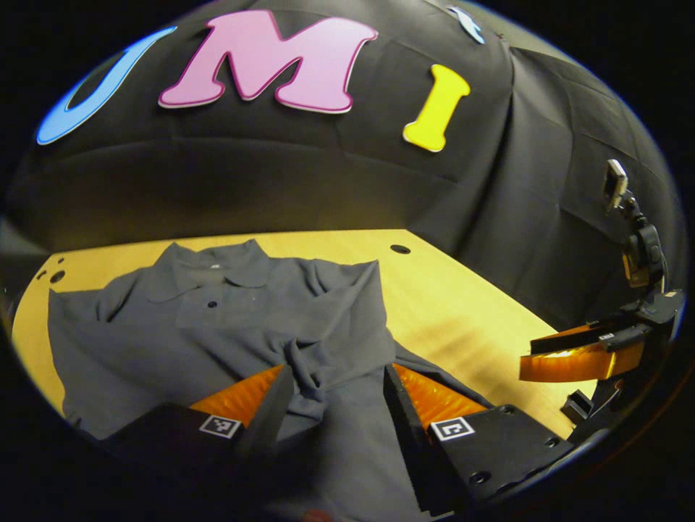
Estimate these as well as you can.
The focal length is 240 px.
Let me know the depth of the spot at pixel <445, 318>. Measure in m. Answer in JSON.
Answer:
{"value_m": 0.326}
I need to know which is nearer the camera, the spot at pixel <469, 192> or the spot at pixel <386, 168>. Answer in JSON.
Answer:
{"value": "spot at pixel <386, 168>"}
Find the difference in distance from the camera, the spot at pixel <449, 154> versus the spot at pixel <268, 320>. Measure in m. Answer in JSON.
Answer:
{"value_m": 0.246}
